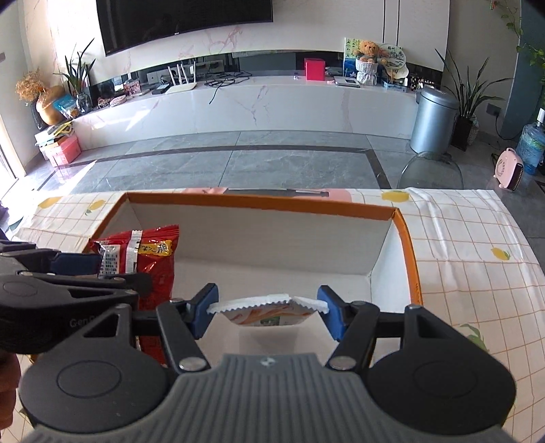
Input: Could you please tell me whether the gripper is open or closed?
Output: The gripper is partly open, with its blue-tipped fingers apart and an item between them.
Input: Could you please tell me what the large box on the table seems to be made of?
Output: It seems to be made of cardboard.
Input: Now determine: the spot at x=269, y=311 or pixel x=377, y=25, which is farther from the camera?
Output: pixel x=377, y=25
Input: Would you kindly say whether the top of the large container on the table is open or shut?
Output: Open at the top
